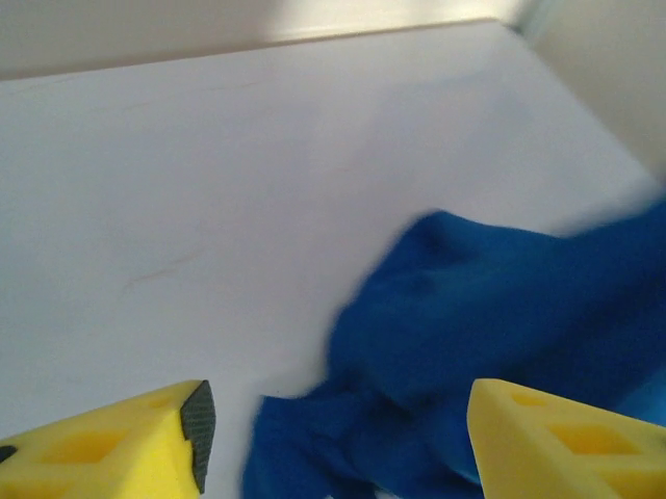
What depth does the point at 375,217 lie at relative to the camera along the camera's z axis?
0.46 m

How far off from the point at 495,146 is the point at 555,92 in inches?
7.75

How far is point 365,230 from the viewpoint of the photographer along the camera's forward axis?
44.7 centimetres

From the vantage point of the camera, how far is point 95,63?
488mm

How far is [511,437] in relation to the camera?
0.238ft

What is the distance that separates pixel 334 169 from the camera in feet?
1.57

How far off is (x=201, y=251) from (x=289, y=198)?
0.11 meters

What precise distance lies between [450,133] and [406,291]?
0.28 meters

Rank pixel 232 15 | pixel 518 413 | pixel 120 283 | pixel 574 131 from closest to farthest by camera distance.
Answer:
pixel 518 413
pixel 120 283
pixel 232 15
pixel 574 131

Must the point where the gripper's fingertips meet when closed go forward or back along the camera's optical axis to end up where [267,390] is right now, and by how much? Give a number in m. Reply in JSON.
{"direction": "forward", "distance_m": 0.253}

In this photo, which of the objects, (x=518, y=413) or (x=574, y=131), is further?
(x=574, y=131)

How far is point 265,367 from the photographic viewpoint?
355mm

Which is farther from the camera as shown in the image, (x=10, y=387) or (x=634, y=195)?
(x=634, y=195)

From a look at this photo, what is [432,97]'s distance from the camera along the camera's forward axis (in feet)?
1.91

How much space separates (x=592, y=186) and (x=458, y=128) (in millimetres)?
201

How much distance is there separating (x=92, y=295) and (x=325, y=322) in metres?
0.21

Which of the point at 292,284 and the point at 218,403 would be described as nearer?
the point at 218,403

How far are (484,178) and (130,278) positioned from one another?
1.388ft

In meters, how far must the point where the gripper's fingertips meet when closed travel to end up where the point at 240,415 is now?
0.27

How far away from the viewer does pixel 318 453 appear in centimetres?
31.8

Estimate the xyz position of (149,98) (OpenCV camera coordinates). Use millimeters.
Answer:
(-217, -177, 477)

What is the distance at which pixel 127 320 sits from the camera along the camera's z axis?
0.35 m

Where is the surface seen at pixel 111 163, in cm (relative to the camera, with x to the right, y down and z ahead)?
(-23.2, -8.9, 42.5)

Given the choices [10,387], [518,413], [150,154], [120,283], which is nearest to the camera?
[518,413]

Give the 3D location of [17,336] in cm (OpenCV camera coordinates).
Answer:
(-25.6, 7.1, 32.8)

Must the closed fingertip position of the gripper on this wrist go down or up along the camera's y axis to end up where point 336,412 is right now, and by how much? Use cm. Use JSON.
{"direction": "down", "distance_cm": 9.8}

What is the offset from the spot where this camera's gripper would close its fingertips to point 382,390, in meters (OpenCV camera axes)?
(0.038, 0.079, 0.236)
